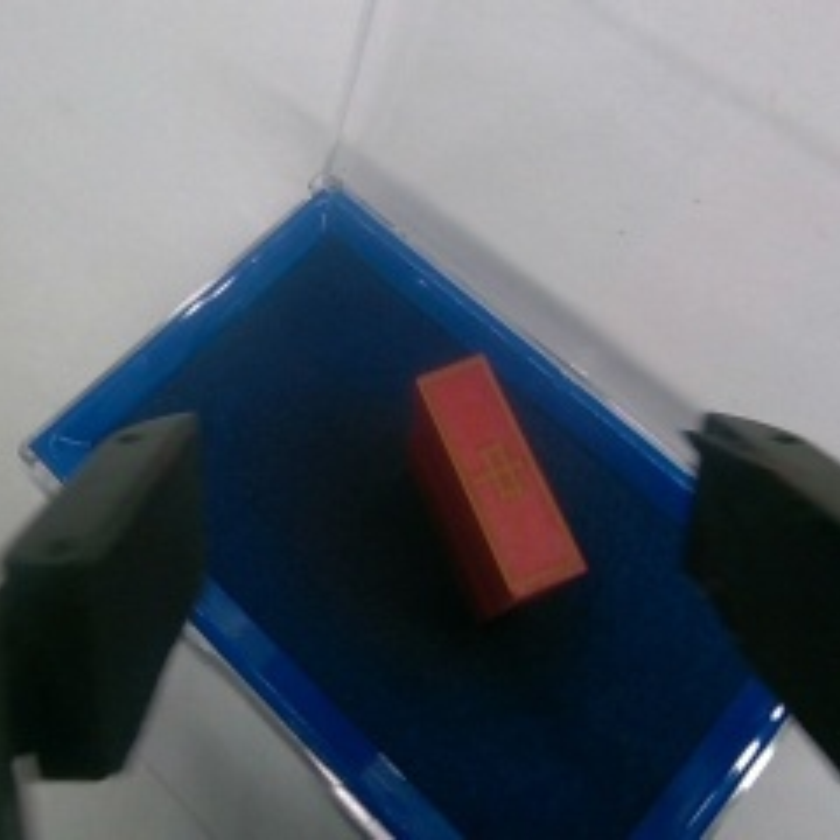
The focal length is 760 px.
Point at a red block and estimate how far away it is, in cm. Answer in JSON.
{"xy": [502, 484], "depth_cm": 9.9}
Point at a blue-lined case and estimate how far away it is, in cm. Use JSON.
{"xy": [166, 393], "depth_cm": 15.0}
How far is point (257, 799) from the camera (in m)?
0.14
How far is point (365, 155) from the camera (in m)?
0.19
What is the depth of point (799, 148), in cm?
18.6
